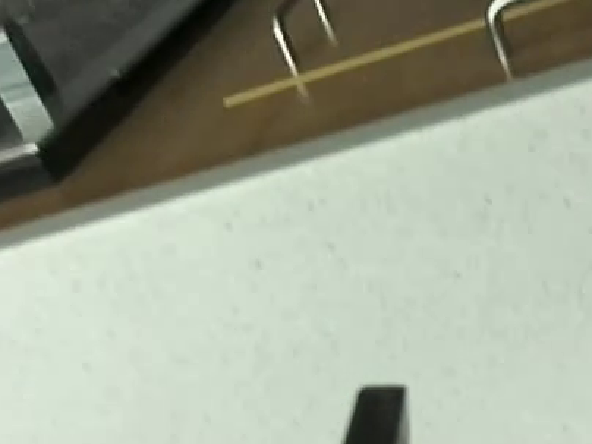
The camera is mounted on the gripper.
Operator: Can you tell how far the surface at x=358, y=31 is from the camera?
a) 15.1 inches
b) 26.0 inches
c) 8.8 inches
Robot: b
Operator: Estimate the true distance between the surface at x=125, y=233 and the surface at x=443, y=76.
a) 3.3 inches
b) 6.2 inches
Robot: b
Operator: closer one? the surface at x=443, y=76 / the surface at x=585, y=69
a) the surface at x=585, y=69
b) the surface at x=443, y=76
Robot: a
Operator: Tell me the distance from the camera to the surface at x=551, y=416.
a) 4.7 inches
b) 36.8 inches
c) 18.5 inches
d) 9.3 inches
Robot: c
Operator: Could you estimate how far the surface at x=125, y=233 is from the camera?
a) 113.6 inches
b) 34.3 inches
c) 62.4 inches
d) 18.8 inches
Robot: d
